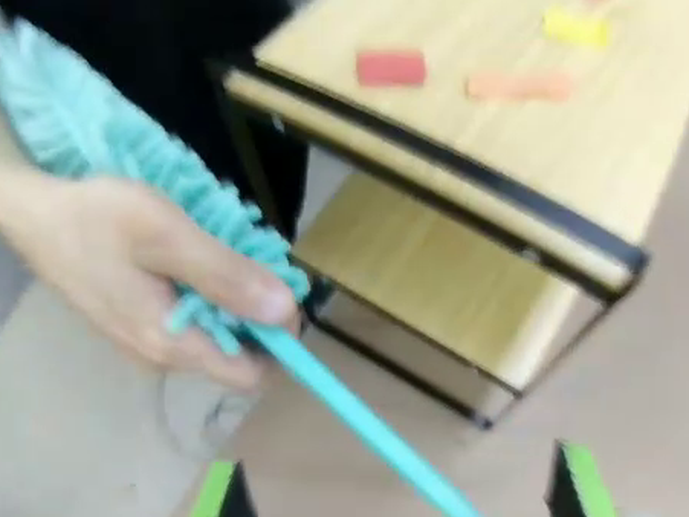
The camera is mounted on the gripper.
The Euclidean distance from the point at (387, 104) to the teal duster at (95, 136) measures 0.131m.
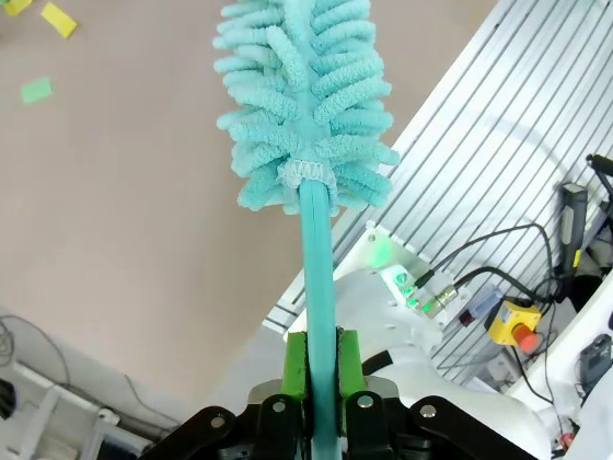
The Euclidean distance from the point at (320, 231) to the duster at (304, 91) measures 0.052m.
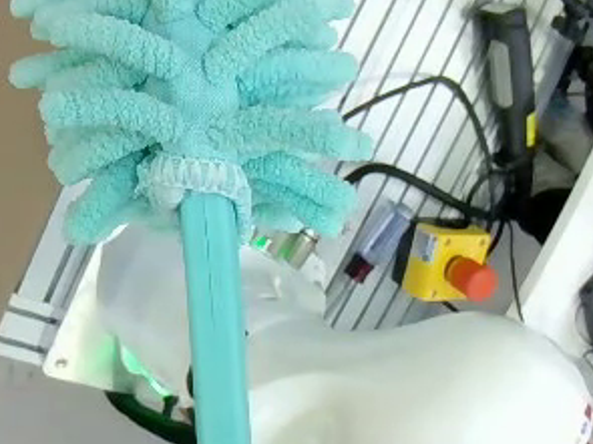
The Euclidean distance from the turquoise duster at (187, 39) to the point at (521, 424) measures 0.269m.
